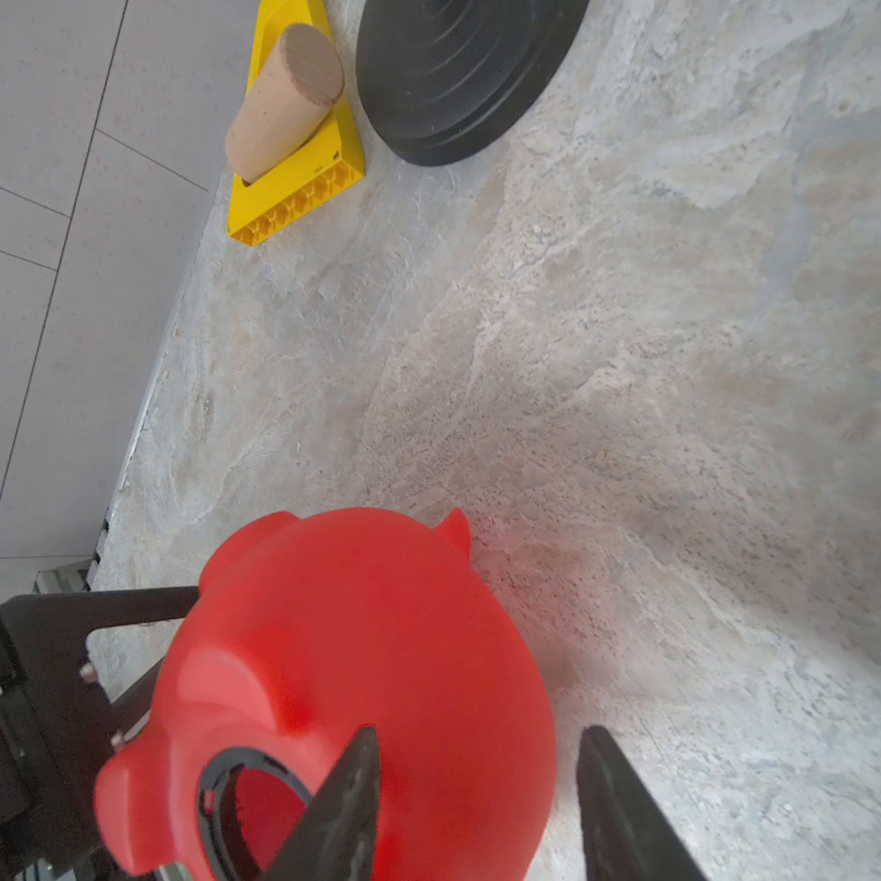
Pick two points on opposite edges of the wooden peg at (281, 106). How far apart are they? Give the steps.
True size: about 3.5 cm
Edges: (250, 89), (318, 127)
Size in the image = sqrt((318 - 250)^2 + (127 - 89)^2) = 78 px
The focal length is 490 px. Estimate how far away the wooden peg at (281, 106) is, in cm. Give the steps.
Depth = focal length * true size / size in the image = 490 * 3.5 / 78 = 22.0 cm
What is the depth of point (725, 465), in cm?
15.4
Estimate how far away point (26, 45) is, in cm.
32.3
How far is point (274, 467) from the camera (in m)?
0.283
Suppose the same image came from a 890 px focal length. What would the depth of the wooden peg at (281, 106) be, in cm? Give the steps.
Depth = focal length * true size / size in the image = 890 * 3.5 / 78 = 39.9 cm
